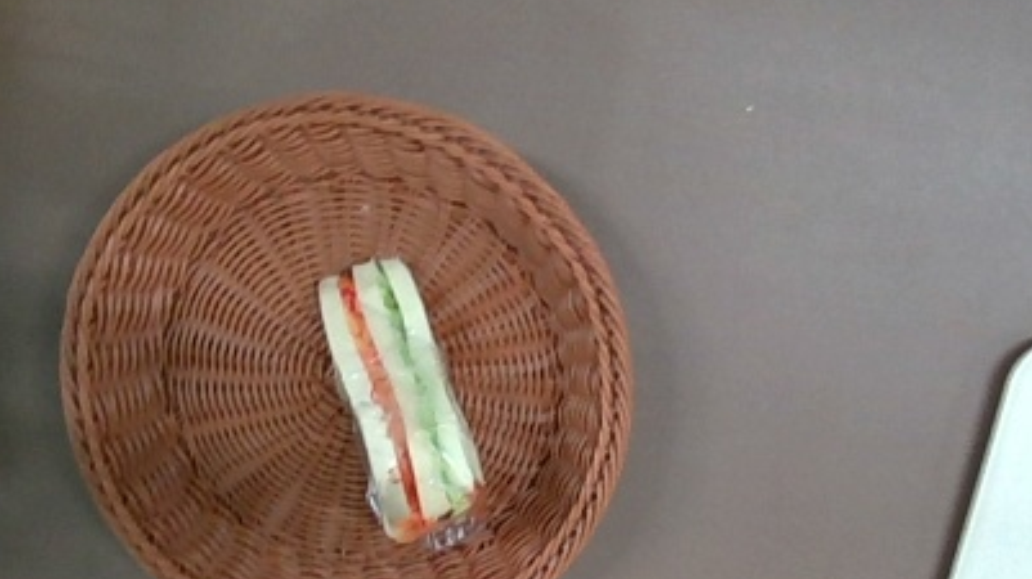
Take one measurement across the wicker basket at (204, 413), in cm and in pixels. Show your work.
Physical span ~ 29.2 cm
Opposite edges: (63, 376), (631, 376)
Span in the image = 631 - 63 = 568 px
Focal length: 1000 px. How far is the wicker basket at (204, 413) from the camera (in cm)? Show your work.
Distance = focal length * physical span / span in the image = 1000 * 29.2 / 568 = 51.4 cm
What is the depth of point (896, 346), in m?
0.560
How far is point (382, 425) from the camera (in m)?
0.461
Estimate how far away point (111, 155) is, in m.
0.535
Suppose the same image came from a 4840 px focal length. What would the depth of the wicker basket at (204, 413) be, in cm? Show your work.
Distance = focal length * physical span / span in the image = 4840 * 29.2 / 568 = 248.8 cm
